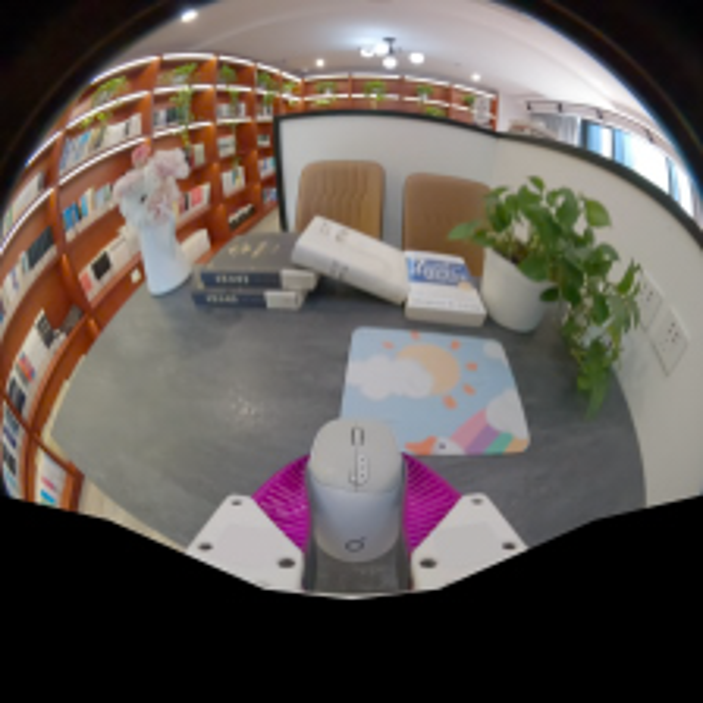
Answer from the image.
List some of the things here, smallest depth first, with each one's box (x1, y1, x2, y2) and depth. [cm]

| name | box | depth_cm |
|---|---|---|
| colorful mouse pad | [342, 330, 530, 455] | 35.1 |
| white flower vase | [480, 248, 552, 333] | 40.1 |
| book | [292, 217, 408, 304] | 45.3 |
| book | [191, 267, 308, 311] | 47.2 |
| book | [405, 251, 486, 326] | 48.1 |
| book | [201, 232, 320, 292] | 48.4 |
| white flower vase | [138, 217, 191, 295] | 50.3 |
| brown chair | [402, 173, 490, 276] | 90.1 |
| brown chair | [295, 160, 383, 239] | 116.3 |

